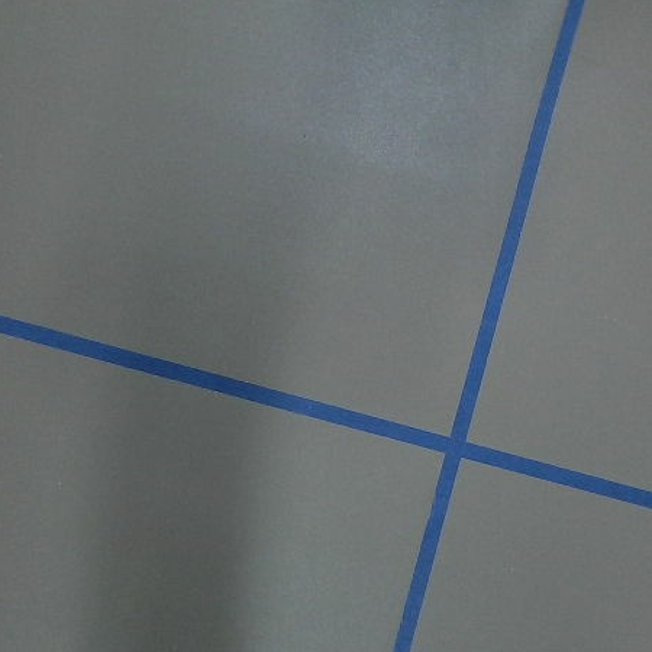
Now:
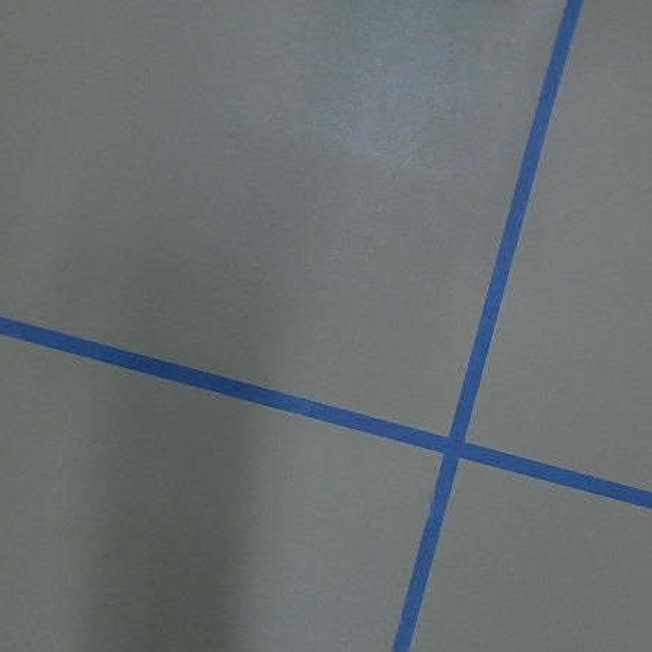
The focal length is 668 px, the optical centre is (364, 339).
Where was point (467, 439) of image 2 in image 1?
[468, 439]
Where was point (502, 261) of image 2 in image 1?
[503, 261]
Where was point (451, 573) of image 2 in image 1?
[452, 572]
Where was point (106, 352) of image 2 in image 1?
[108, 352]
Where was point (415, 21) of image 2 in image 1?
[416, 21]
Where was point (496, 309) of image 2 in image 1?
[497, 309]
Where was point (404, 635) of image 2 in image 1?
[406, 634]
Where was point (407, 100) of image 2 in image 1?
[409, 101]
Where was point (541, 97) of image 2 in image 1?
[542, 98]
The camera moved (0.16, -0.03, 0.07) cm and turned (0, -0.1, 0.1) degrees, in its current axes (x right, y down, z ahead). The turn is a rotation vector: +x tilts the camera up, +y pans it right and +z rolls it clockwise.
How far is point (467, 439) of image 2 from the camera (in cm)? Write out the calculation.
Same point in image 1: (468, 439)
Lens distortion: small
Without the rotation = (468, 439) rotated by (0, 0.1, -0.1) degrees = (469, 439)
Disparity in x = 469 - 467 = 2 px, too small to triangulate
Estimated depth ≈ 41.1 cm
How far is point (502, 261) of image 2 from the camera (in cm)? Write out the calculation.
Same point in image 1: (503, 261)
Lens distortion: small
Without the rotation = (503, 261) rotated by (0, 0.1, -0.1) degrees = (504, 261)
Disparity in x = 504 - 502 = 2 px, too small to triangulate
Estimated depth ≈ 41.5 cm
